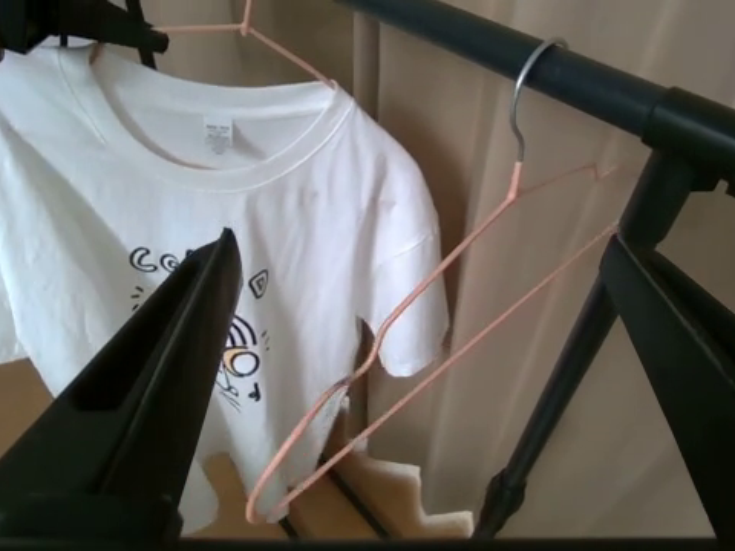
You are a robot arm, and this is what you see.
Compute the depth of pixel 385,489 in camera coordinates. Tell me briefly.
Around 1.3 m.
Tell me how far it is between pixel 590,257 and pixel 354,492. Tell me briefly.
About 1.0 m.
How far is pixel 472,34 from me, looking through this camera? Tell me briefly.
0.3 m from the camera.
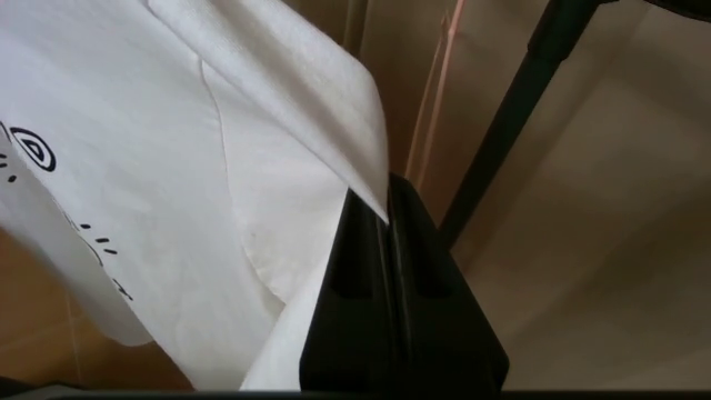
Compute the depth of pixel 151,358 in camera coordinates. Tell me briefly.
Around 1.0 m.
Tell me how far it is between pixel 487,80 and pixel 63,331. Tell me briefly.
About 1.3 m.
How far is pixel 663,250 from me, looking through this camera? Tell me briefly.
0.4 m from the camera.
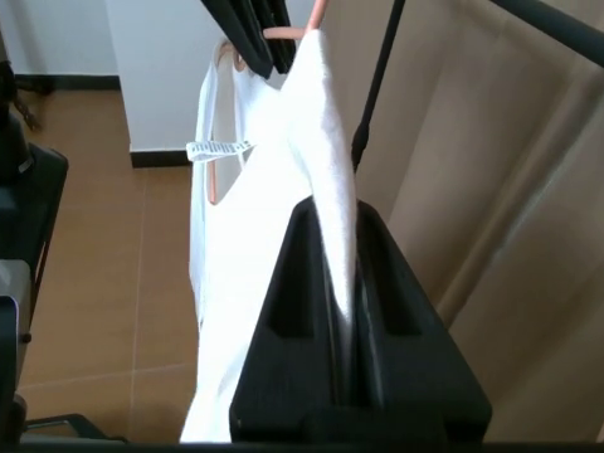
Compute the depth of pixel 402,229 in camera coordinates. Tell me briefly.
Around 1.1 m.
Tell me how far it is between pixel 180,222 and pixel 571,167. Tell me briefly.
About 1.4 m.
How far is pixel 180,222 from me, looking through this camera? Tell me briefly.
1.6 m from the camera.
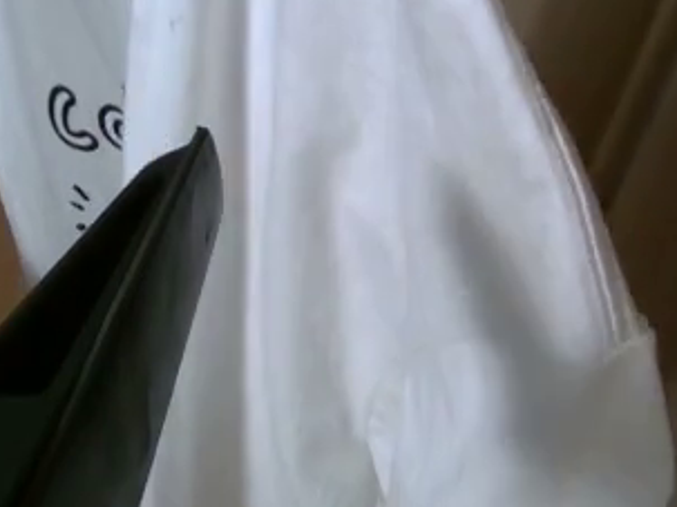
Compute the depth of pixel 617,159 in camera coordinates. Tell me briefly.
Around 0.8 m.
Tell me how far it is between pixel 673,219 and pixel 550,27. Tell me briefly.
About 0.3 m.
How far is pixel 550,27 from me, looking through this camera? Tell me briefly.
0.8 m from the camera.
